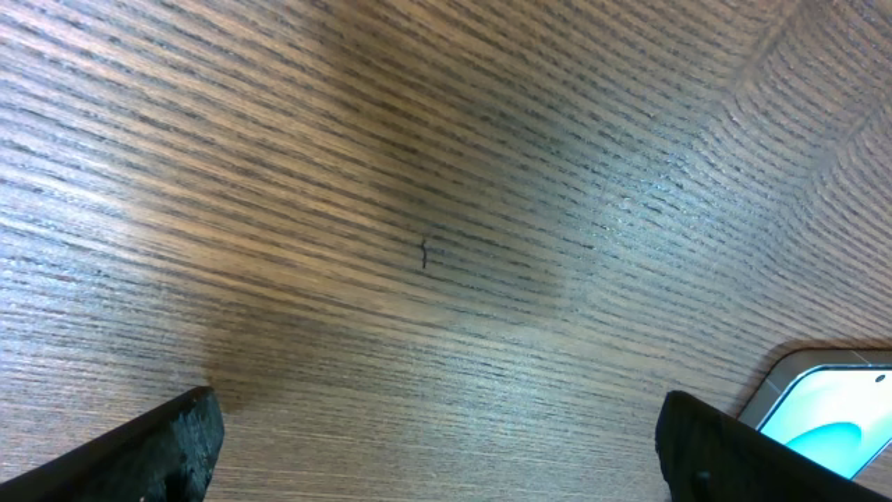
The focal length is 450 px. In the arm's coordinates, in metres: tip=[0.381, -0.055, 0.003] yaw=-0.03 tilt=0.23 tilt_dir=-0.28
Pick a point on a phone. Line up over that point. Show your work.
Phone: at (818, 406)
Where the gripper would land: (429, 364)
Gap right in the picture ≈ 0.125 m
Gap up in the picture ≈ -0.036 m
Picture right, in the arm's axes = (cos(yaw), sin(yaw)) = (cos(-0.03), sin(-0.03)) = (1.000, -0.030)
Picture up, in the arm's axes = (-sin(yaw), cos(yaw)) = (0.030, 1.000)
Move = gap right × picture right + gap up × picture up = 0.125 × (1.000, -0.030) + (-0.036) × (0.030, 1.000) = (0.124, -0.040) m
Target = tip + move = (0.381, -0.055) + (0.124, -0.040) = (0.505, -0.095) m
Distance to move = √(0.124² + (-0.040)²) = 0.130 m
Lined up to begin with (within 0.02 m)? 0.130 ≥ 0.02, so no
